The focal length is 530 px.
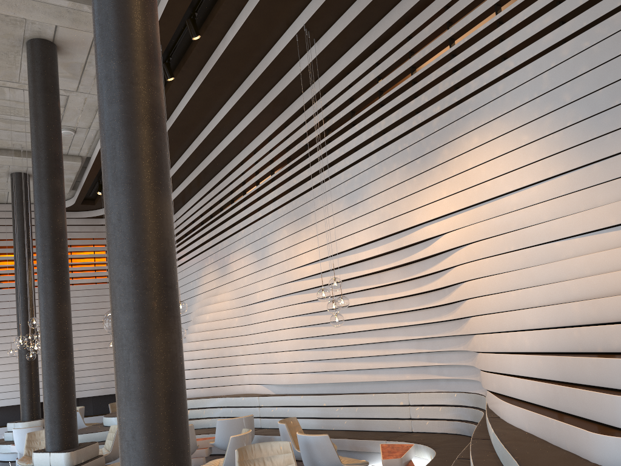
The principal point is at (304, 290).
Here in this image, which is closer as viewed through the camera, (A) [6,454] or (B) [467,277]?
(B) [467,277]

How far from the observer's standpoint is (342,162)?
713 centimetres

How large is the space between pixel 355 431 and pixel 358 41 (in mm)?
5285

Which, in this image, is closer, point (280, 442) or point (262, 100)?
point (280, 442)

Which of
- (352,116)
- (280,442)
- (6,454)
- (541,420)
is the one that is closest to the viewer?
(541,420)

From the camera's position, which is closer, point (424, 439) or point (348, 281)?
point (424, 439)

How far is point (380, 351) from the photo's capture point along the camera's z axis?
735 centimetres

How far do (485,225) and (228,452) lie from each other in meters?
3.63

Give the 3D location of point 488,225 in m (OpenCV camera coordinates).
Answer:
(1.76, -0.63, 5.11)

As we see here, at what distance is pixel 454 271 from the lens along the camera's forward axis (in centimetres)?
561

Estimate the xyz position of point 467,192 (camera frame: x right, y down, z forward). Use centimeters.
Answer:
(162, -98, 532)

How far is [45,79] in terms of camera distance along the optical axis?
6970 mm

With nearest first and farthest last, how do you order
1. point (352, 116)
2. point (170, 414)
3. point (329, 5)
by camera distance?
1. point (170, 414)
2. point (329, 5)
3. point (352, 116)

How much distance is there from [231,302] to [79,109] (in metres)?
4.34

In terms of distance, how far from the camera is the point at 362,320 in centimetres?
743

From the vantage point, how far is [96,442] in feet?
22.5

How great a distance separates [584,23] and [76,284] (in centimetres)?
1354

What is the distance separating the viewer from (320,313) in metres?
8.01

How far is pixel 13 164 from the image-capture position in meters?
11.1

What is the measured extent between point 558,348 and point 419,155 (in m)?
2.83

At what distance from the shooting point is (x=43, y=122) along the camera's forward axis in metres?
6.89

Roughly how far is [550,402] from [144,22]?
3.51 meters

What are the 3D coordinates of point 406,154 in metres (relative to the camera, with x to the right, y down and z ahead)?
(1.15, -1.55, 6.06)
